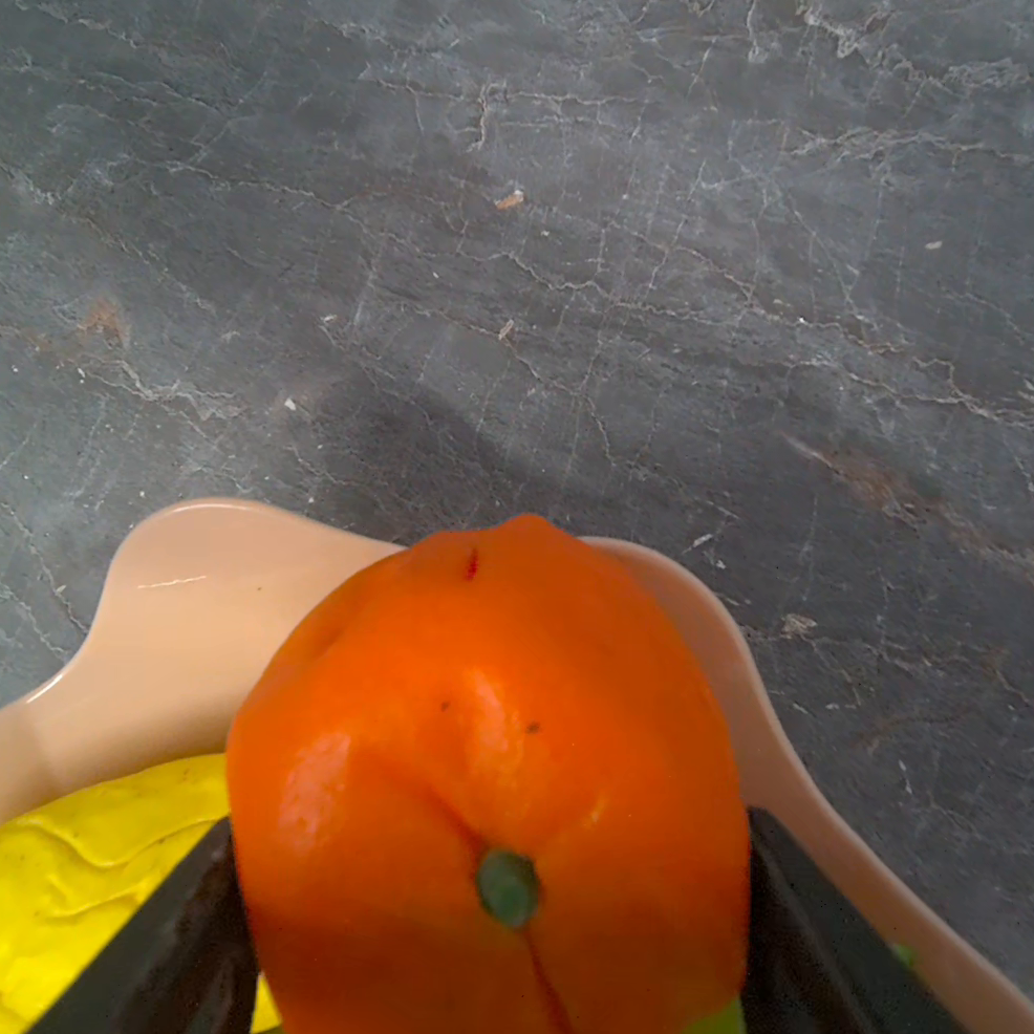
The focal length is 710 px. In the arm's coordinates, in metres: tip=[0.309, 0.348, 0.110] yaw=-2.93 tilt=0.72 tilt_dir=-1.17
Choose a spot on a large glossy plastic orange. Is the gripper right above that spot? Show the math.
Large glossy plastic orange: at (488, 785)
Going straight down, the gripper lands at: (488, 862)
Offset right in the image: about 0.003 m
Offset up in the image: about 0.013 m
Image right, in the arm's axes = (cos(yaw), sin(yaw)) = (cos(-2.93), sin(-2.93)) = (-0.978, -0.210)
Image up, in the arm's axes = (-sin(yaw), cos(yaw)) = (0.210, -0.978)
Move = offset right * image right + offset up * image up = 0.003 * (-0.978, -0.210) + 0.013 * (0.210, -0.978) = (0.000, -0.013) m
Goal = tip + move = (0.309, 0.348) + (0.000, -0.013) = (0.309, 0.335) m
Length of the move = sqrt(0.000^2 + (-0.013)^2) = 0.013 m
Lined up (within 0.02 m)? 0.013 < 0.02, so yes
